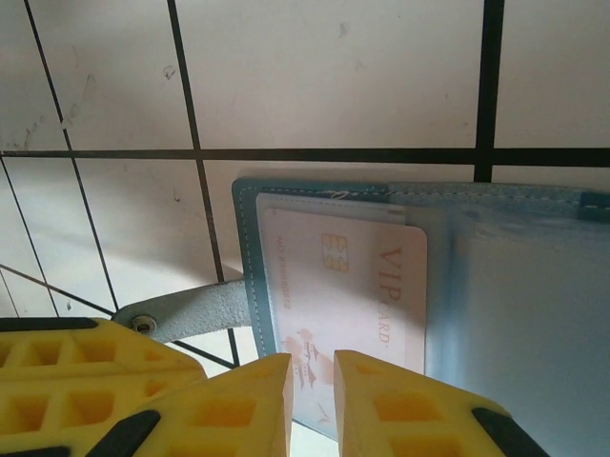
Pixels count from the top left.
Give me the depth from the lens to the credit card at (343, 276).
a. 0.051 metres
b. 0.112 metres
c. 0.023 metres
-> b.
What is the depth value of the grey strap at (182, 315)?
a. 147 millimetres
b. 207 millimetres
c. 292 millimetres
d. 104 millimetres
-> a.
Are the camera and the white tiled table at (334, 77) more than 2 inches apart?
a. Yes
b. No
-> a.
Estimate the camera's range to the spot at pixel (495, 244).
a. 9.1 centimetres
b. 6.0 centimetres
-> a.
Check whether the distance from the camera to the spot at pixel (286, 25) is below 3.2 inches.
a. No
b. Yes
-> a.
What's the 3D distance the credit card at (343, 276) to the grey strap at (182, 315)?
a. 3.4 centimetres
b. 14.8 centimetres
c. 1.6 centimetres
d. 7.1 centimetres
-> d.
